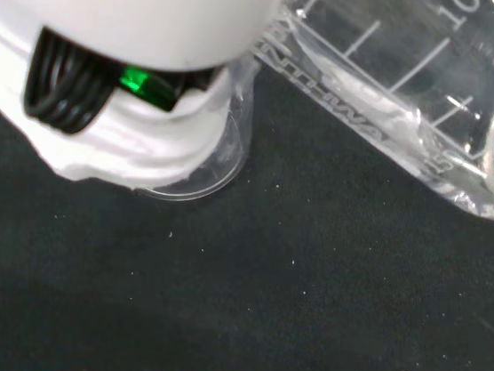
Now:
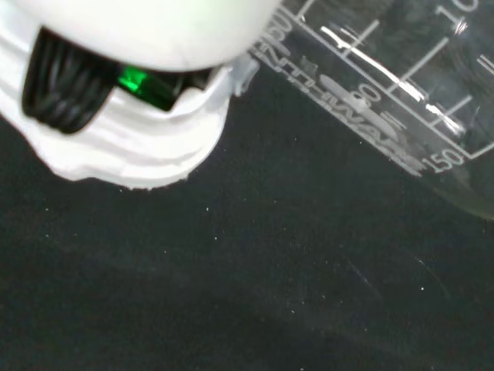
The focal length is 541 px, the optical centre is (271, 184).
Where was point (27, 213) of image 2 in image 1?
[119, 288]
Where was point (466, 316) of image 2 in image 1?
out of view
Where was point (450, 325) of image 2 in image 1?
out of view
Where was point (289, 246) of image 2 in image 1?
[401, 307]
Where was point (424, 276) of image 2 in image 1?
out of view
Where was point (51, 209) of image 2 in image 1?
[141, 282]
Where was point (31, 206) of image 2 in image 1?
[123, 281]
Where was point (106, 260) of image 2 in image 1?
[194, 330]
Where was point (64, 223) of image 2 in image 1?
[153, 295]
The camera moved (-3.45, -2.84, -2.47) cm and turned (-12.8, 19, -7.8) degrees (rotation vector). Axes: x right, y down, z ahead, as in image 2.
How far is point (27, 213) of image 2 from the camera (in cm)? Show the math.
Match in image 1: (119, 288)
Lens distortion: small
With the camera's turn undone = (119, 288) rotated by (12.8, -19, 7.8) degrees = (-106, 134)
Shift in x = -106 - 27 = -133 px
Pixels from centre = -106 - 271 = -377 px
Depth = (focal length * move right - pixels from centre * move ahead) / shift = (541 * (-3.45) - (-377) * (-2.47)) / (-133) = (-1866.45 - 931.19) / (-133) = -2797.64 / (-133) = 21.0 cm
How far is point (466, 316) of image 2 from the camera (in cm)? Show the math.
Match in image 1: out of view, so can't triangulate
Depth by eye: about 28.2 cm
